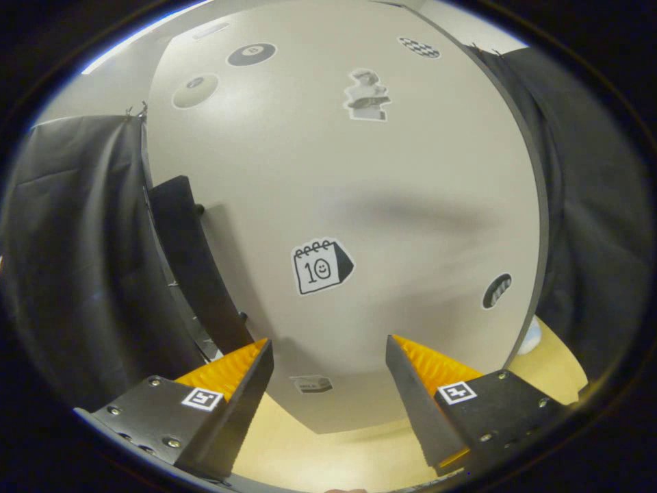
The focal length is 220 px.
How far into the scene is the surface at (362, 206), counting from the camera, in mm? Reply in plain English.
Roughly 146 mm from the viewpoint.

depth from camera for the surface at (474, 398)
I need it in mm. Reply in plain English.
I'd estimate 49 mm.

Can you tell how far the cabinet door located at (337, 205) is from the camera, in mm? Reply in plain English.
The camera is 145 mm from the cabinet door located at (337, 205).

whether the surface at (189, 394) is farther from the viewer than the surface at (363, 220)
No

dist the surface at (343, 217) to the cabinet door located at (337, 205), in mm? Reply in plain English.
About 10 mm, straight-line.

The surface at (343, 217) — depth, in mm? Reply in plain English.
Estimated at 148 mm.

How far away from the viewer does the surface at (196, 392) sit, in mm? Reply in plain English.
I'd say 56 mm.

